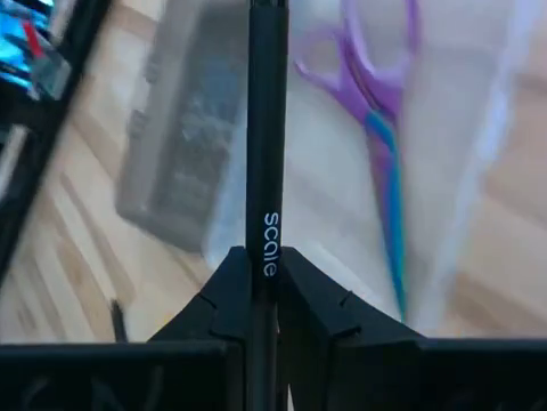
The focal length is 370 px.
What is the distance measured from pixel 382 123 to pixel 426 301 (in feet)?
0.322

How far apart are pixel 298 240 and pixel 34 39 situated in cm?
46.6

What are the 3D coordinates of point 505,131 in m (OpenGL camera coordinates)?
(0.109, 0.035, -0.187)

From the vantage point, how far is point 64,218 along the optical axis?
446 mm

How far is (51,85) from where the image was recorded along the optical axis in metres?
0.457

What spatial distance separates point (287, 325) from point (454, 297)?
0.446 feet

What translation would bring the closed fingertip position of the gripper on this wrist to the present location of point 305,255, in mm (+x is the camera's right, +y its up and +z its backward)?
(21, -13, -128)

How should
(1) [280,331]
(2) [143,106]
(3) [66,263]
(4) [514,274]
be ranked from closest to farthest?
(1) [280,331] → (4) [514,274] → (2) [143,106] → (3) [66,263]

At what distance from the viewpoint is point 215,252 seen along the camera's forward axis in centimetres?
24.3

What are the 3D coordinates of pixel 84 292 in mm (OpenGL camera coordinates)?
(-210, -97, -394)

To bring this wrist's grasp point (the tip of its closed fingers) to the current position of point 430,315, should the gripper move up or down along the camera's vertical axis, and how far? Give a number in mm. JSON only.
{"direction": "down", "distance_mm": 37}

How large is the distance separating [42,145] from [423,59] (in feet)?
1.575

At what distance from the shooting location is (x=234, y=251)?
0.100 m

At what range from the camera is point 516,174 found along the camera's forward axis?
0.600 ft

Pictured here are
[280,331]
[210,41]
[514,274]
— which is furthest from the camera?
[210,41]

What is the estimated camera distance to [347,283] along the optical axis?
22.0 centimetres

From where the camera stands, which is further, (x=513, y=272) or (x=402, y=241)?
(x=402, y=241)

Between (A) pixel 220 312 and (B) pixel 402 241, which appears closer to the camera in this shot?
(A) pixel 220 312

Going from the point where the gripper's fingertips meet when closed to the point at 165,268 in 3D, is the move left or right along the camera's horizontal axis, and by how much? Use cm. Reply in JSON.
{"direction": "left", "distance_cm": 9.4}

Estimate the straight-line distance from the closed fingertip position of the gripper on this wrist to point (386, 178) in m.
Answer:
0.123

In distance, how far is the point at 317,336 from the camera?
68mm

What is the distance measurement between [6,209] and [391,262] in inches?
20.85

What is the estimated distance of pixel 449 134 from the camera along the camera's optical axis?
201 mm

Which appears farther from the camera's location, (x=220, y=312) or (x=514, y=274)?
(x=514, y=274)

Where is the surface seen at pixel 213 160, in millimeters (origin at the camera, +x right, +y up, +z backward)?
(-49, 36, -298)

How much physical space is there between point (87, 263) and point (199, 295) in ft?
1.258

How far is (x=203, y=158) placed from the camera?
1.003 feet
